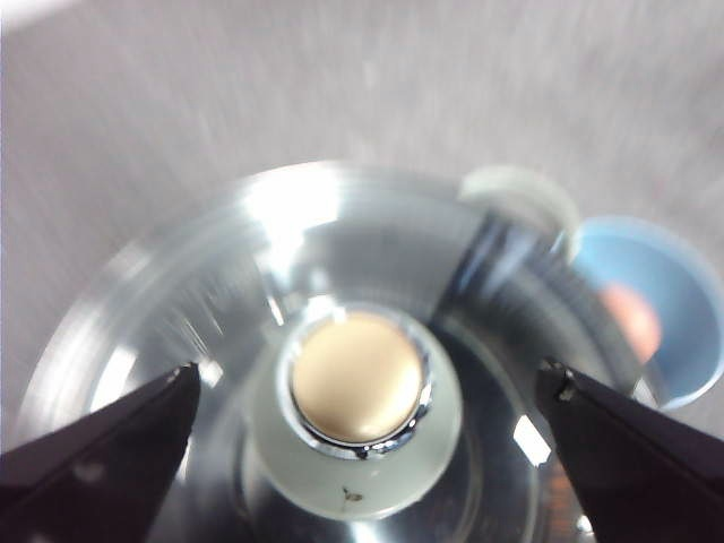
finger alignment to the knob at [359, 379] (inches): 0.1 left, 0.4 down
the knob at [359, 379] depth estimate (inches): 5.9
